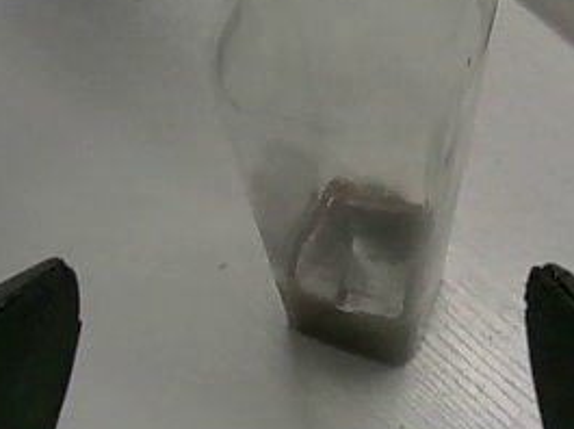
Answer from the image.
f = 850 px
how much further is the spot at 421,358 than the spot at 50,274 from the cam
Reply in plain English. -> The depth of the spot at 421,358 exceeds that of the spot at 50,274 by 19.1 cm.
In this picture, how far from the camera is the spot at 572,321? Reply in plain English. -> The depth of the spot at 572,321 is 11.9 cm.
how far is it the spot at 492,369 to the spot at 280,347
Reply in plain English. -> Between the spot at 492,369 and the spot at 280,347, the distance is 8.2 cm.
What's the distance to the spot at 492,369 from the camera position? Reply in plain English. -> The depth of the spot at 492,369 is 32.4 cm.
